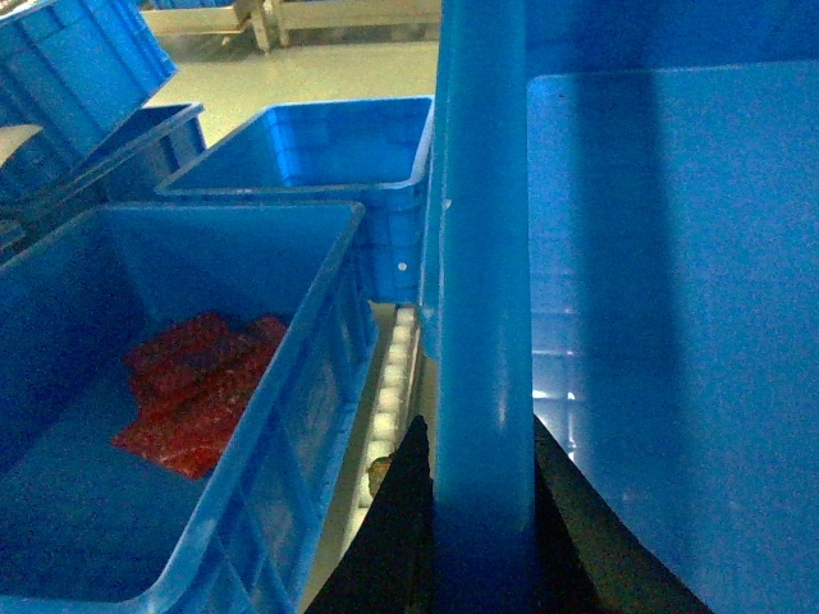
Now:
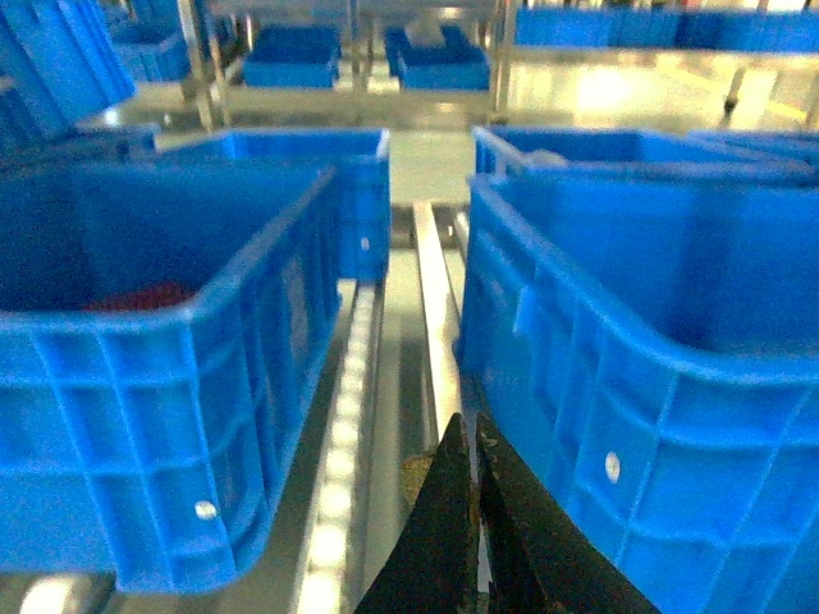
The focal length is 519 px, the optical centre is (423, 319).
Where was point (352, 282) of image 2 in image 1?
[391, 305]
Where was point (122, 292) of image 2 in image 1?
[170, 321]
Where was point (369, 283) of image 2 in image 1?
[407, 305]
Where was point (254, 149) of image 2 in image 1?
[297, 121]
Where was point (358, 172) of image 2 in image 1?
[392, 196]
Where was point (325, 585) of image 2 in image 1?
out of view
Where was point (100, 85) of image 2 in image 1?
[135, 76]
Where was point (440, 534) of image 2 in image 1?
on the gripper
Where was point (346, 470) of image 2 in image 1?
hidden
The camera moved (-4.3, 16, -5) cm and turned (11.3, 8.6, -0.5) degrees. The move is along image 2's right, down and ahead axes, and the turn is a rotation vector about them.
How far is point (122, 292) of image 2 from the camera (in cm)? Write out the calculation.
Same point in image 1: (170, 321)
Lens distortion: small
Corrected for the turn = (170, 321) rotated by (-11.3, -8.6, 0.5) degrees = (58, 427)
Disparity in y = 427 - 292 = 135 px
Pixels from centre = 427 - 319 = 108 px
Depth = (focal length · move down - pixels from centre · move ahead) / disparity = (519 · 16 - 108 · (-5)) / 135 = (8304 - (-540)) / 135 = 8844 / 135 = 65.5 cm
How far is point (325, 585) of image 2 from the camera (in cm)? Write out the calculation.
Same point in image 1: out of view, so can't triangulate
Estimated depth ≈ 29.9 cm
